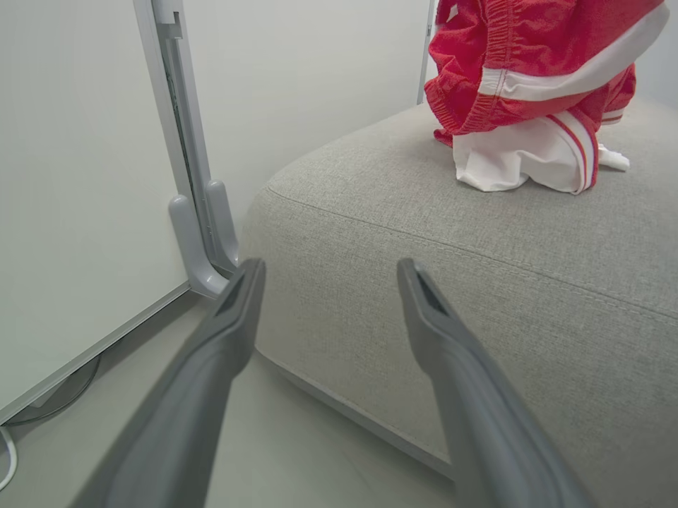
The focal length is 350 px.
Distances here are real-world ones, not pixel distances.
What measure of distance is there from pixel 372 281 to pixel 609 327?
17.0 cm

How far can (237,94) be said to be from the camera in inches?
24.19

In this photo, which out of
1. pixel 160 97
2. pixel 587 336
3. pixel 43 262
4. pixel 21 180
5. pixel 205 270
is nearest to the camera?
pixel 587 336

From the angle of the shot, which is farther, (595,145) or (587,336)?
(595,145)

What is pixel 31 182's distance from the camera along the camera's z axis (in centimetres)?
39.0

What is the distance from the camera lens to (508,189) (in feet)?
0.970

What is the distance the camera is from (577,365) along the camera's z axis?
0.756 feet

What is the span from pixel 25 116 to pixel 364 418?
1.679 ft

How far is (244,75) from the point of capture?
2.015 ft

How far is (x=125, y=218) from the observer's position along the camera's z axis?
505mm

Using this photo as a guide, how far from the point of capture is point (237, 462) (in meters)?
0.459

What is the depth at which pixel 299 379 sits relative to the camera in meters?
0.454

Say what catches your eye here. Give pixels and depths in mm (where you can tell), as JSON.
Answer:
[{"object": "white cable", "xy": [13, 461]}, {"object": "grey seat", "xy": [526, 296], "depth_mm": 244}]

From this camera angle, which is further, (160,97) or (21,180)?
(160,97)

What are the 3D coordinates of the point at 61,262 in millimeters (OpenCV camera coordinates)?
(-362, 11, 446)

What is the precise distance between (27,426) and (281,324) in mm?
432

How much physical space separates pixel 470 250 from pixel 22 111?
0.485 meters

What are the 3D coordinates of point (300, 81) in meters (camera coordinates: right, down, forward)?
(-0.083, -0.380, 0.744)
